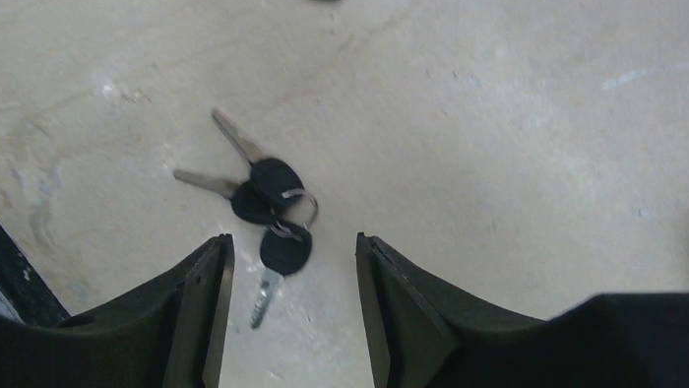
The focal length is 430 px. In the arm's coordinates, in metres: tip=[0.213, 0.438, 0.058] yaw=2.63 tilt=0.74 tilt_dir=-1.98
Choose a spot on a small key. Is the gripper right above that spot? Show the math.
Small key: at (285, 250)
Spot straight below the gripper: (302, 237)
Gap right in the image ≈ -0.007 m
Gap up in the image ≈ -0.006 m
Image right, in the arm's axes = (cos(yaw), sin(yaw)) = (cos(2.63), sin(2.63)) = (-0.872, 0.490)
Image up, in the arm's axes = (-sin(yaw), cos(yaw)) = (-0.490, -0.872)
Move = gap right · image right + gap up · image up = -0.007 · (-0.872, 0.490) + (-0.006) · (-0.490, -0.872) = (0.009, 0.002) m
Goal = tip + move = (0.213, 0.438) + (0.009, 0.002) = (0.222, 0.440) m
Distance to move = √(0.009² + 0.002²) = 0.009 m
Lined up (within 0.02 m)? 0.009 < 0.02, so yes
